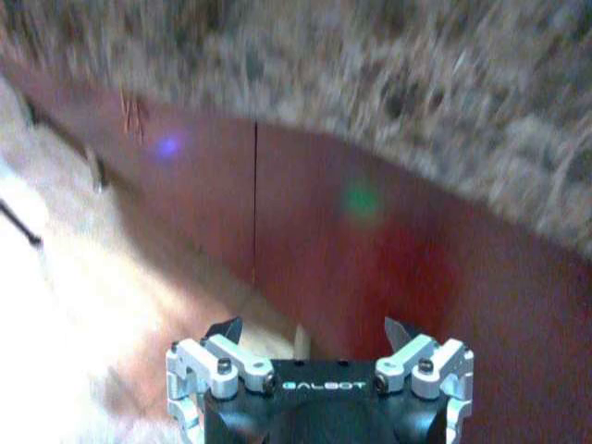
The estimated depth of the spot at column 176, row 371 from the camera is 151 mm.
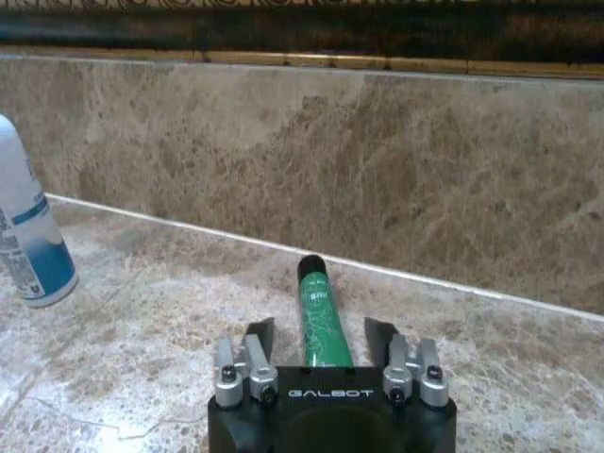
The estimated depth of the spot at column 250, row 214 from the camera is 295 mm.
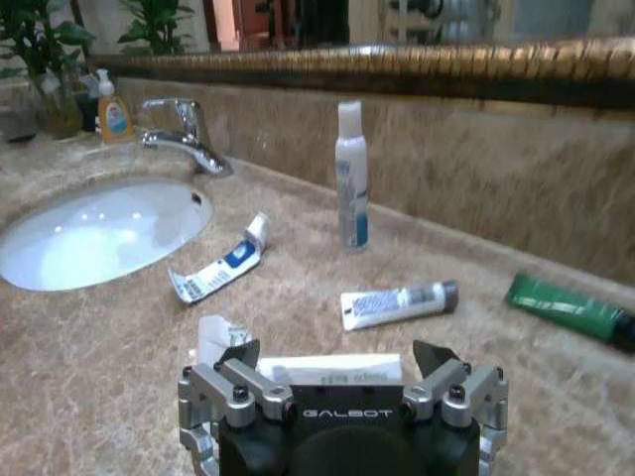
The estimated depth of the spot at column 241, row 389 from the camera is 127 mm.
